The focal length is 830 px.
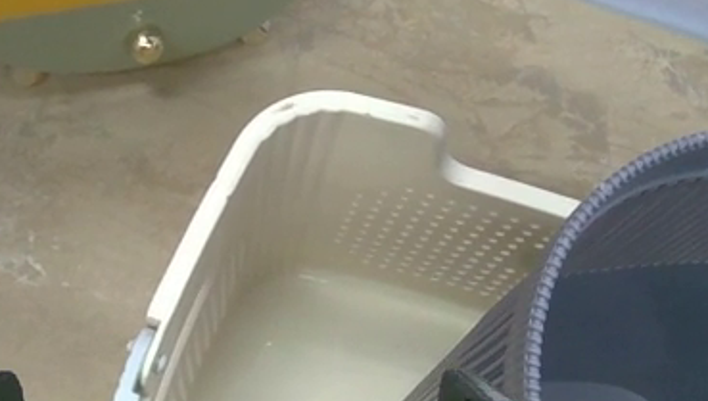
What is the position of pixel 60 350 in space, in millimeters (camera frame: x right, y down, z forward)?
(-175, 89, 473)

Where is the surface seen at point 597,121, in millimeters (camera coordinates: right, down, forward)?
(168, -54, 602)

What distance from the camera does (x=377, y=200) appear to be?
1.364 feet

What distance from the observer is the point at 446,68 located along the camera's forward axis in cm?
59.7

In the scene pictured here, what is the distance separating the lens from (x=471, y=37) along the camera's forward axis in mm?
610

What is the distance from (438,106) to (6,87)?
11.46 inches

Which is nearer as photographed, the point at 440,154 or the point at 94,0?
the point at 440,154

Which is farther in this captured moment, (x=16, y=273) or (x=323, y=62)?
(x=323, y=62)

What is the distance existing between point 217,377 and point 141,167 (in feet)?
0.475

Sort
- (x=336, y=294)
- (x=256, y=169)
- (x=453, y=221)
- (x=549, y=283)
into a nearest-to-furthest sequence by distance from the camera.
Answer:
(x=549, y=283) < (x=256, y=169) < (x=453, y=221) < (x=336, y=294)

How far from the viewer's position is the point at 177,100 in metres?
0.549

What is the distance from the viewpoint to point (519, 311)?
0.224 m

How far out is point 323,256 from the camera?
49.4 cm

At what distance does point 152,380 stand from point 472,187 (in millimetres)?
168

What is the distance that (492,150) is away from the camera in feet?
1.895

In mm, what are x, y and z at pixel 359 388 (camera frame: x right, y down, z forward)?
(2, 114, 497)

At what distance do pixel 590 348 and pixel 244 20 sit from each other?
281mm

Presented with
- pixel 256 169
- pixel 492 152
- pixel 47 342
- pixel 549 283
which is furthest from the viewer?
pixel 492 152

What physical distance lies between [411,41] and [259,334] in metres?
0.240

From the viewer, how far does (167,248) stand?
50.9 centimetres

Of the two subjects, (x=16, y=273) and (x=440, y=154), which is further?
(x=16, y=273)

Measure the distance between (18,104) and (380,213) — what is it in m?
0.264

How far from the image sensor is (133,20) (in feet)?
1.556
